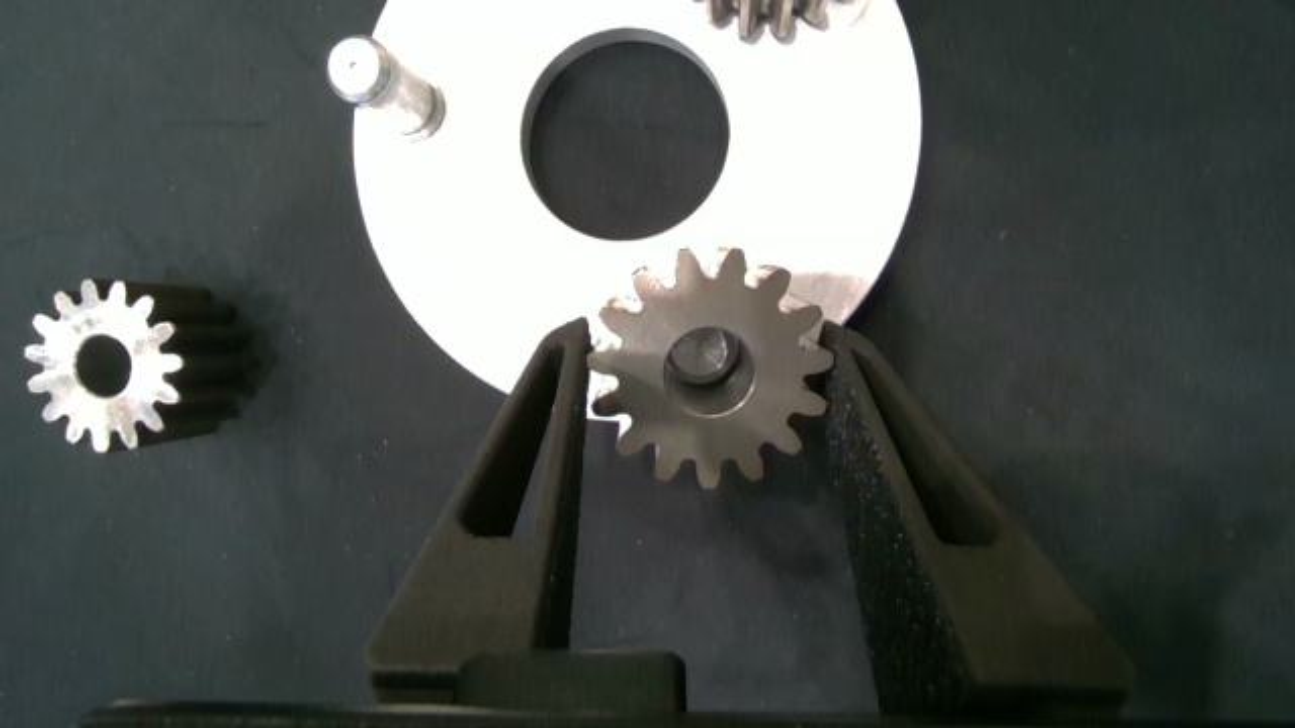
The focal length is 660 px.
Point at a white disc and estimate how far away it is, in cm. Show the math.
Position in the image: (496, 274)
Edge pixels: (361, 196), (909, 196)
Size in pixels = 909 − 361 = 548 px
Actual size ≈ 13.4 cm
Depth = focal length × actual size / size in pixels = 660 × 13.4 / 548 = 16.1 cm
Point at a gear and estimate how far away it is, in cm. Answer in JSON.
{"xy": [713, 362], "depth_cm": 12.2}
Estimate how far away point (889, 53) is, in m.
0.150
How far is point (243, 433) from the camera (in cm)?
18.0
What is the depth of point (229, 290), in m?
0.179
